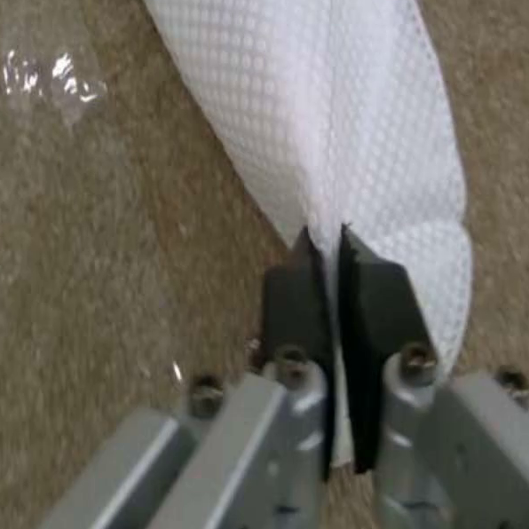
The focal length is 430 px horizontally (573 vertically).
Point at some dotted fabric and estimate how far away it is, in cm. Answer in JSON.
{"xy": [296, 39], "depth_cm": 13.6}
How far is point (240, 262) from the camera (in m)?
0.148
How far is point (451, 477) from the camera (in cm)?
7.9
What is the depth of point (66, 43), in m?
0.154
